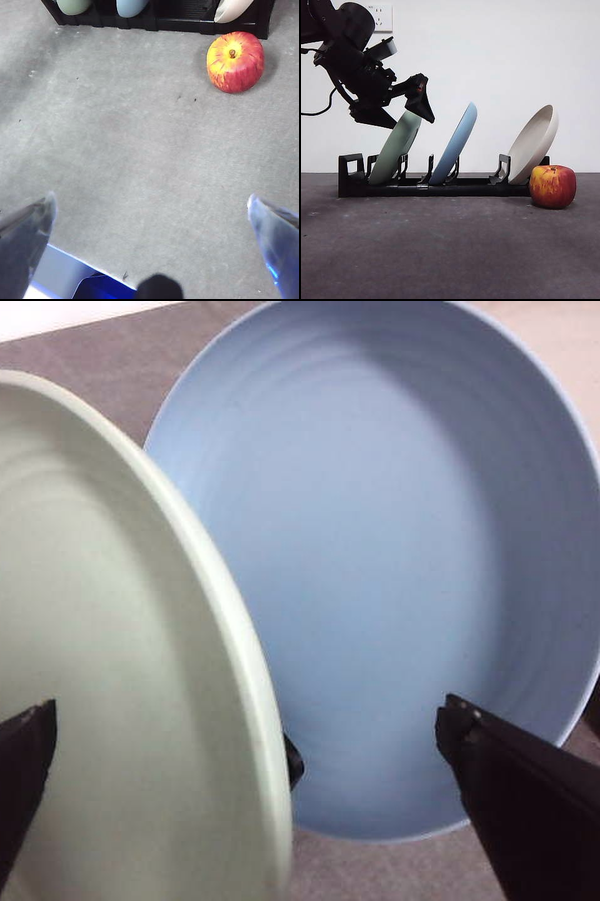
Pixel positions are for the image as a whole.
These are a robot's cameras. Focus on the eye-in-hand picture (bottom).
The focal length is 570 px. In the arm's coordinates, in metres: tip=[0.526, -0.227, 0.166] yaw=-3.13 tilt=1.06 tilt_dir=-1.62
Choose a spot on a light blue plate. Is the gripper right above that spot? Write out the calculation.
Light blue plate: at (405, 564)
Going straight down, the gripper lands at: (250, 716)
Error right in the picture ~ 0.060 m
Error up in the picture ~ 0.078 m
Picture right, in the arm's axes = (cos(yaw), sin(yaw)) = (cos(-3.13), sin(-3.13)) = (-1.000, -0.012)
Picture up, in the arm's axes = (-sin(yaw), cos(yaw)) = (0.012, -1.000)
Move = error right * picture right + error up * picture up = 0.060 * (-1.000, -0.012) + 0.078 * (0.012, -1.000) = (-0.059, -0.079) m
Goal = tip + move = (0.526, -0.227) + (-0.059, -0.079) = (0.467, -0.306) m
Distance to move = sqrt((-0.059)**2 + (-0.079)**2) = 0.099 m
Lined up (within 0.02 m)? 0.099 >= 0.02, so no
